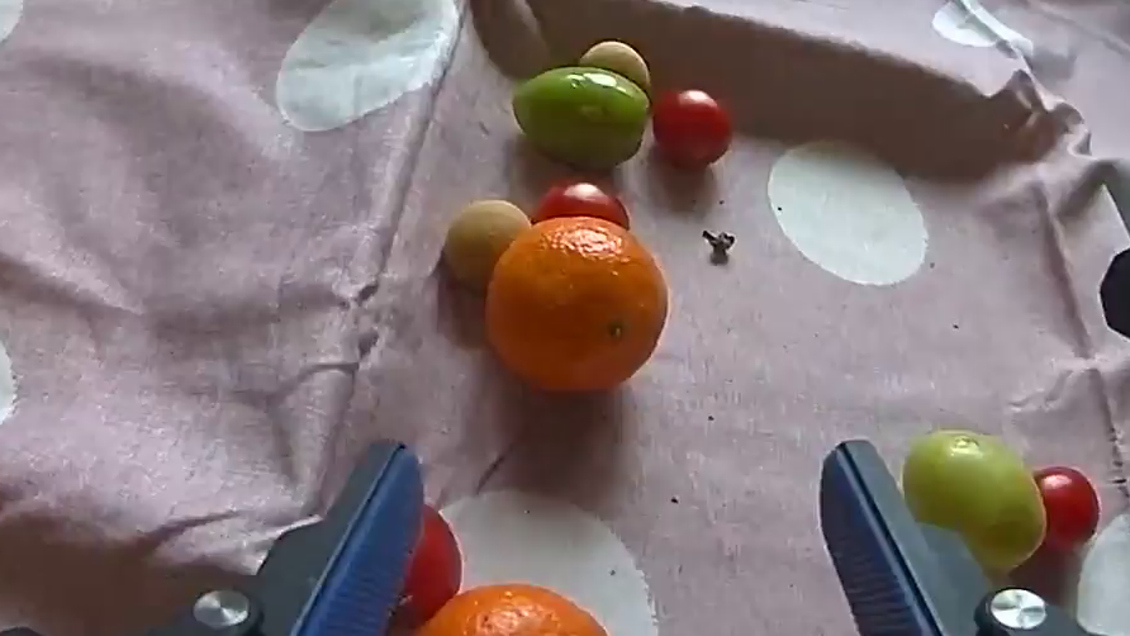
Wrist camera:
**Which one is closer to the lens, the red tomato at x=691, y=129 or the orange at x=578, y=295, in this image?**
From the camera's viewpoint, the closer of the red tomato at x=691, y=129 and the orange at x=578, y=295 is the orange.

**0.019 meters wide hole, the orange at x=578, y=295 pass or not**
no

